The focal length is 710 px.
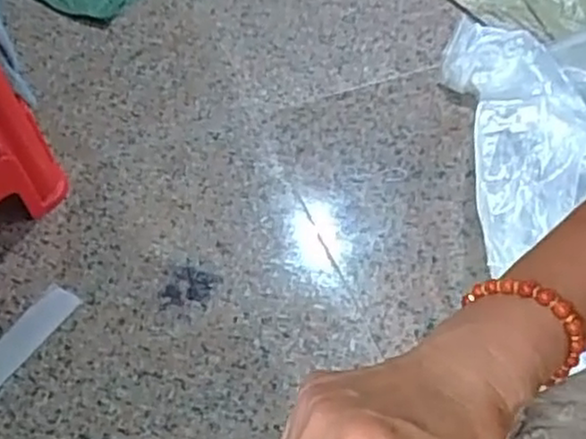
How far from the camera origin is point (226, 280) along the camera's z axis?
1226 mm

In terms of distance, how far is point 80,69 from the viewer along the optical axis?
4.861 feet

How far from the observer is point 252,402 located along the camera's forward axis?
110.7 cm

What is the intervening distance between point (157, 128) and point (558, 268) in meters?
1.15

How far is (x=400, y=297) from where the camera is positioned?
1.24 metres

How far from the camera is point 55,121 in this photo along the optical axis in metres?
1.41

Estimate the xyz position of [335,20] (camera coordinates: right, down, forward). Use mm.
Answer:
(94, -452, 1638)

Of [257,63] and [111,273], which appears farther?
[257,63]

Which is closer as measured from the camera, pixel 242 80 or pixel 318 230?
pixel 318 230

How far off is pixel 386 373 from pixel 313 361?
2.834 feet

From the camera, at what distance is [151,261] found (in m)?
1.24

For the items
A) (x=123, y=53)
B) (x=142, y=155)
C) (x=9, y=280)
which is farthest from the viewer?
(x=123, y=53)

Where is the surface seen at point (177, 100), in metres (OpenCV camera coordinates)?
(-0.238, -0.245, 1.464)

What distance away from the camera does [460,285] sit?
4.088 feet

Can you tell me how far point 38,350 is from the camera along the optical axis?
112.6 cm

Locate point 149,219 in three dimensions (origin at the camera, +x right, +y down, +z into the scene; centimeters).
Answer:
(-26.2, 0.0, 129.4)

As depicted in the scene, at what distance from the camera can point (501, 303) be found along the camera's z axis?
1.121ft

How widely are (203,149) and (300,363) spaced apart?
0.48 metres

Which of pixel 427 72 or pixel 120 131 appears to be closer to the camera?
pixel 120 131

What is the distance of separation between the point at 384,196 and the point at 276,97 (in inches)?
12.52

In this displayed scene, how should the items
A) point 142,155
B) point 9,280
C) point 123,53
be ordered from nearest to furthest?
1. point 9,280
2. point 142,155
3. point 123,53

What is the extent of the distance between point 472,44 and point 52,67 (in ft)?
2.87

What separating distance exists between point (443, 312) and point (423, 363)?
0.94m
